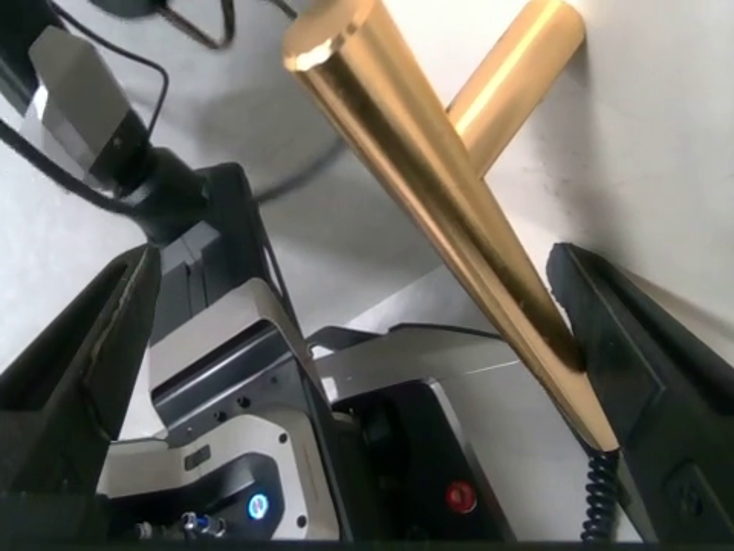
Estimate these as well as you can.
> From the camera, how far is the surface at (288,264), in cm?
83.9 centimetres or so.
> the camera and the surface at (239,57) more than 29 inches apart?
no
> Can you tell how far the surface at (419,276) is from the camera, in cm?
The camera is 92.0 centimetres from the surface at (419,276).
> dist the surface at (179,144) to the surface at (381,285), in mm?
Close to 431 millimetres.
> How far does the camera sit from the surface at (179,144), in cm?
64.7 centimetres from the camera.
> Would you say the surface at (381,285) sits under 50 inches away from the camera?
yes
